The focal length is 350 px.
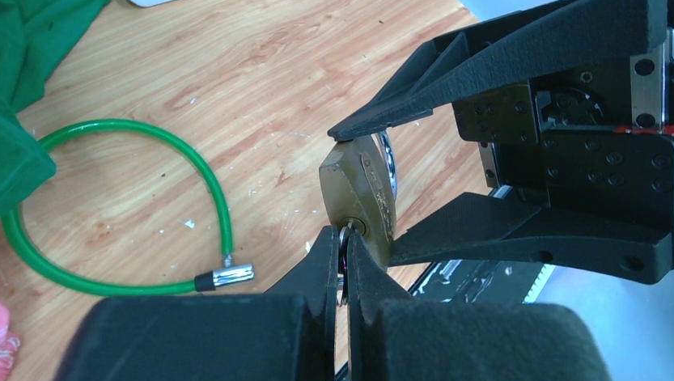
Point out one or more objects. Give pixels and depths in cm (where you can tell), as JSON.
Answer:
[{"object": "key", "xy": [344, 233], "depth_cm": 13.7}, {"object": "counter", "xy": [198, 95], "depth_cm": 44.4}, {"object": "green cable", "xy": [218, 200]}]

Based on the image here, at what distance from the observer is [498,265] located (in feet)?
1.50

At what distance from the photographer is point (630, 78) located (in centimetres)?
12.6

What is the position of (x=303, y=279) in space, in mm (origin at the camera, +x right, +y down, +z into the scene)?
(-9, 23, 90)

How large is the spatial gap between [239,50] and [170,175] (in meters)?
0.20

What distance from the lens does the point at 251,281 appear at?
1.238 ft

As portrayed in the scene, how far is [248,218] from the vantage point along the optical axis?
0.40 metres

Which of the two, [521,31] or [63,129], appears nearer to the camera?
[521,31]

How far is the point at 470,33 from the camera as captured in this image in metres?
0.16

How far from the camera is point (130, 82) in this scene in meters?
0.43

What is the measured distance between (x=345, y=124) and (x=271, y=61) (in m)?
0.38

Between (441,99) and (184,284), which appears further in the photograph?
(184,284)

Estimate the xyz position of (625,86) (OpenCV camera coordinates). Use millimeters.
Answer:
(114, -41, 134)

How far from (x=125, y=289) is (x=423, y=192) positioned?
36.3 centimetres

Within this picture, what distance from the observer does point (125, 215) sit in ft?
1.22

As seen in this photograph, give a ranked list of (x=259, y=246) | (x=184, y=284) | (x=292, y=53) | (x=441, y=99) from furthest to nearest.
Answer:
(x=292, y=53)
(x=259, y=246)
(x=184, y=284)
(x=441, y=99)

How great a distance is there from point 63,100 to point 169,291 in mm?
253

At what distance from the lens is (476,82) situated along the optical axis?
0.13m
